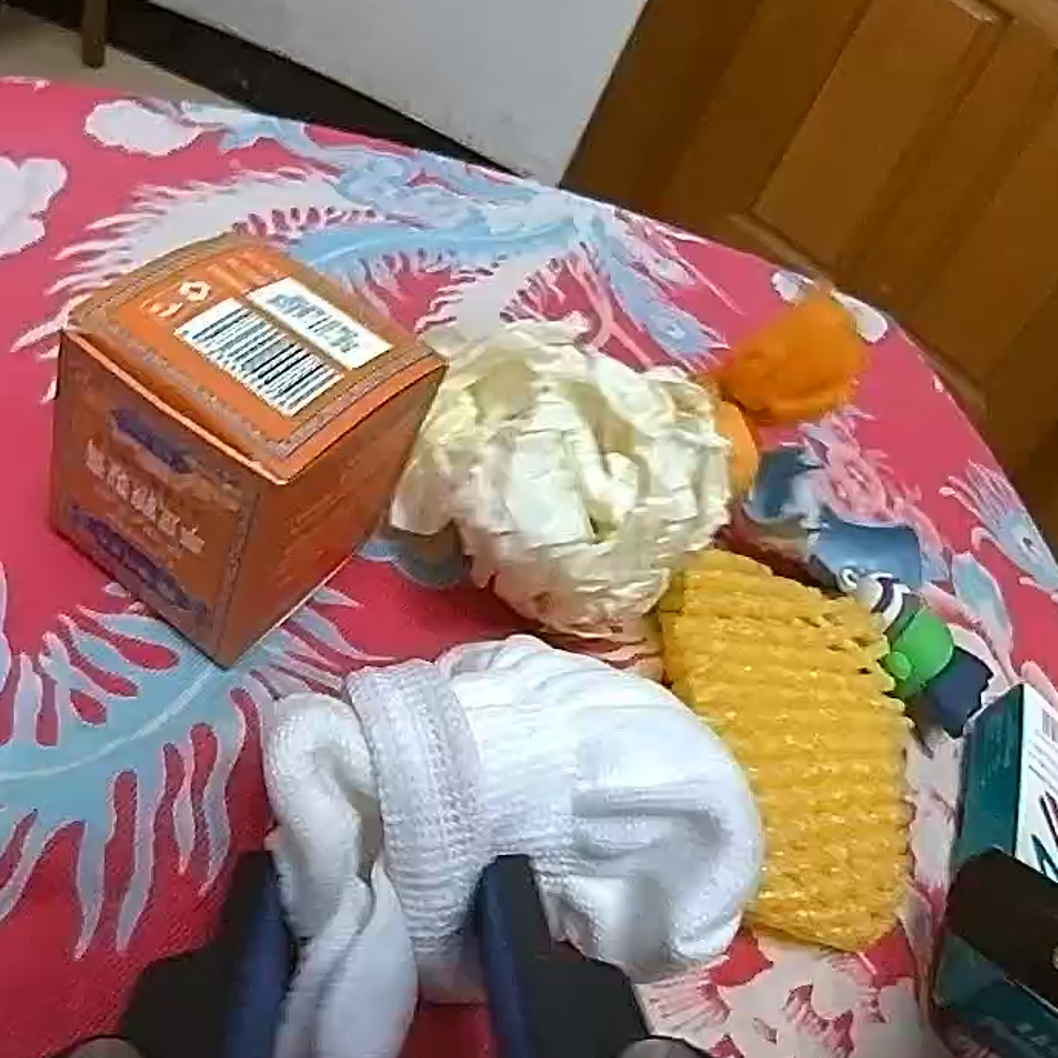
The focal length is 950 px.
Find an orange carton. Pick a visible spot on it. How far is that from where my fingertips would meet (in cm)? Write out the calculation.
Where the fingertips would meet: at (391, 883), depth ≈ 13.1 cm
Orange carton: at (239, 412), depth ≈ 12.6 cm
Forward = object depth - fingertip depth = 12.6 - 13.1 = -0.5 cm
Right of the fingertips ≈ -2.1 cm
Down from the fingertips ≈ -6.5 cm
Straight-line distance = √(forward² + right² + down²) = √((-0.5)² + (-2.1)² + (-6.5)²) = 6.8 cm
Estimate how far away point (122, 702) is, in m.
0.15
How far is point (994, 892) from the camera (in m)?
0.15
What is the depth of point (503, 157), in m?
1.37
